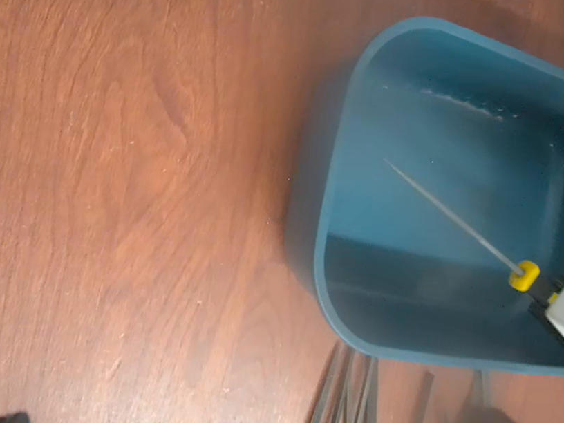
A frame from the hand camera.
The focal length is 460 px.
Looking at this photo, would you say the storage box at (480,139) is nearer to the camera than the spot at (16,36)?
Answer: no
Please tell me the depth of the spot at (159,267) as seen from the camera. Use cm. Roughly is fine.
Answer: The spot at (159,267) sits about 27 cm away.
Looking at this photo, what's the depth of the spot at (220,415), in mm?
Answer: The spot at (220,415) sits about 295 mm away.
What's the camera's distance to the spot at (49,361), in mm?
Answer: About 250 mm from the camera.
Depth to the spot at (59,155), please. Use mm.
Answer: Somewhere near 236 mm.
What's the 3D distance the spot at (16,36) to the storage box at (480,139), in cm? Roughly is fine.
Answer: roughly 30 cm
